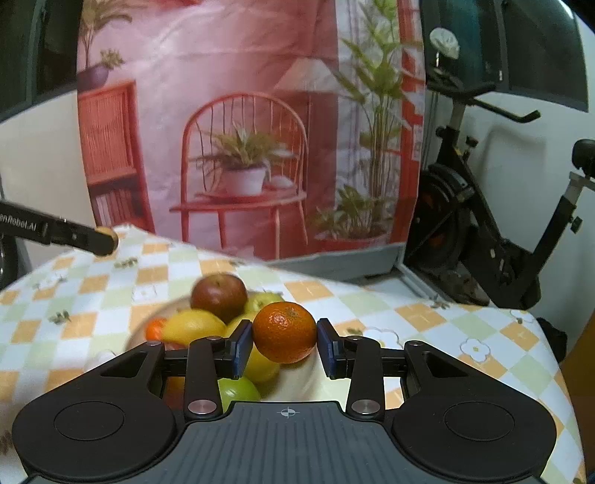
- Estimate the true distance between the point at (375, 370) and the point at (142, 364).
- The distance separating the point at (375, 370) and the point at (142, 364) is roughly 7.4 centimeters.
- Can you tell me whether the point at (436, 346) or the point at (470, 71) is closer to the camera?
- When the point at (436, 346) and the point at (470, 71) are compared by distance to the camera, the closer is the point at (436, 346).
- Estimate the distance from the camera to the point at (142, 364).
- The depth of the point at (142, 364) is 7.9 centimeters.
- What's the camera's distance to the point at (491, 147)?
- The range from the camera to the point at (491, 147) is 95.5 centimeters.
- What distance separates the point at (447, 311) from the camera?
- The point at (447, 311) is at a depth of 33.3 centimeters.
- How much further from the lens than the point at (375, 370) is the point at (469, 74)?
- Taking the point at (375, 370) as the reference, the point at (469, 74) is farther away by 95.2 centimeters.
